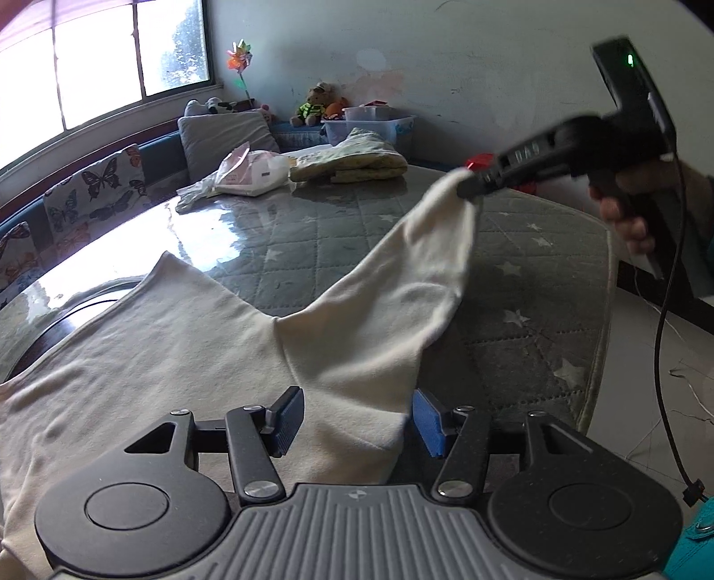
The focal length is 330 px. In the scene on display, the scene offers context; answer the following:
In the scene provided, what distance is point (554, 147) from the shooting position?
0.152 meters

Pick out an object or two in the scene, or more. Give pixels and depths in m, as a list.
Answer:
- folded yellow blanket [353, 158]: 0.471 m
- pink bag [250, 171]: 0.445 m

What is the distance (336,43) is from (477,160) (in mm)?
1181

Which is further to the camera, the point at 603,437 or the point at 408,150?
the point at 408,150

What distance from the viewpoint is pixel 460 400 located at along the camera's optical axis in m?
0.182

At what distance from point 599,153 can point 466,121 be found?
155.9 cm

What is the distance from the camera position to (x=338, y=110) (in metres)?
1.698

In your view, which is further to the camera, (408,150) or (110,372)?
(408,150)

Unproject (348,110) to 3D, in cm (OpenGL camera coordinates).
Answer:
(-5.5, 103.1, -147.4)

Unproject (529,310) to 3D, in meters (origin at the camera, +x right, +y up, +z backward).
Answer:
(0.135, 0.001, -0.239)

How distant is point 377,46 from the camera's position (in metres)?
1.388

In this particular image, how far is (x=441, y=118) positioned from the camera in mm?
1461

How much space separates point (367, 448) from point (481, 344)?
11.3 centimetres

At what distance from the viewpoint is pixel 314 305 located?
228mm

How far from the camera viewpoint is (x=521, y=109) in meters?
1.189

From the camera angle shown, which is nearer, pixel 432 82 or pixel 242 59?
pixel 432 82

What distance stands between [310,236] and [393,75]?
1651 millimetres

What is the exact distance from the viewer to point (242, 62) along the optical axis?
168.4 centimetres
